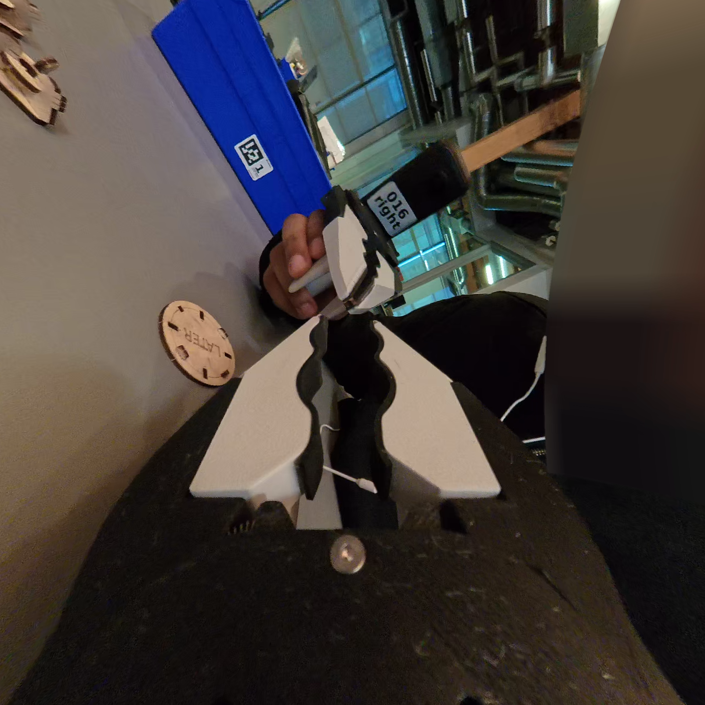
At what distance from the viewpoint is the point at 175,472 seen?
2.64 inches

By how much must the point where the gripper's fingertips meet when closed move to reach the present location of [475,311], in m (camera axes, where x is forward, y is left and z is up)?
(0.210, -0.151, 0.036)

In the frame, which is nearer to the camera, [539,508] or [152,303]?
[539,508]

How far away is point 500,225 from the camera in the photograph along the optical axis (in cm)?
395.9

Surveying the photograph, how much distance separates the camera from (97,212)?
0.462 feet

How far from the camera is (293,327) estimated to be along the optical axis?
0.335 metres

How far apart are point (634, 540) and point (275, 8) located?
625.3cm

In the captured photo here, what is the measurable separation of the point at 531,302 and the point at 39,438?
0.411 metres

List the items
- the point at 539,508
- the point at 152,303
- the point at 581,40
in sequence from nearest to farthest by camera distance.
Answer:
the point at 539,508, the point at 152,303, the point at 581,40

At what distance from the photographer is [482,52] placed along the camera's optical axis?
332.5 centimetres

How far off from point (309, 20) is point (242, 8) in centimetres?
650.7

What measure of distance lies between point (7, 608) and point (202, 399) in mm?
93

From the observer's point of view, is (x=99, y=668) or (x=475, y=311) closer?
(x=99, y=668)

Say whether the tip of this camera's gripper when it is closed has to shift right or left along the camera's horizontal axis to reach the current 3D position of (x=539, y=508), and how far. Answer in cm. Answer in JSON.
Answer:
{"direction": "right", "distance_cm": 3.9}

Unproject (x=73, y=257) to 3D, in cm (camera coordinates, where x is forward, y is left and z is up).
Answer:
(12.0, 11.3, 3.8)

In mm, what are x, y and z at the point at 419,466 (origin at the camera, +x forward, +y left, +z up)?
(69, -16, -27)

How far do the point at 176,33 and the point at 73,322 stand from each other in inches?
14.75

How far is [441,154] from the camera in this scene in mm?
222

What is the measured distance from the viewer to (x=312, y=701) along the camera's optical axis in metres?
0.037

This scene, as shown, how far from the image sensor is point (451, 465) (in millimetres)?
69

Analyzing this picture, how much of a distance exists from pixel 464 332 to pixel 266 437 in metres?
0.317

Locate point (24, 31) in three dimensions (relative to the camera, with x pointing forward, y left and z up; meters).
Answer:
(0.140, 0.155, 0.151)

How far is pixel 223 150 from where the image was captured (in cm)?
36.1

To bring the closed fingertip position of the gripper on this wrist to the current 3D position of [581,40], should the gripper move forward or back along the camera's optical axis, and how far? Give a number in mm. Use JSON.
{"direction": "forward", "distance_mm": 1745}

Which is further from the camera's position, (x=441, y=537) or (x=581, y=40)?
(x=581, y=40)

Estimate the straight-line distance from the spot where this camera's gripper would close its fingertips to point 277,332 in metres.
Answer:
0.155

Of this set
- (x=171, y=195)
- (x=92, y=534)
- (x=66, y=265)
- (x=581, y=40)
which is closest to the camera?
(x=92, y=534)
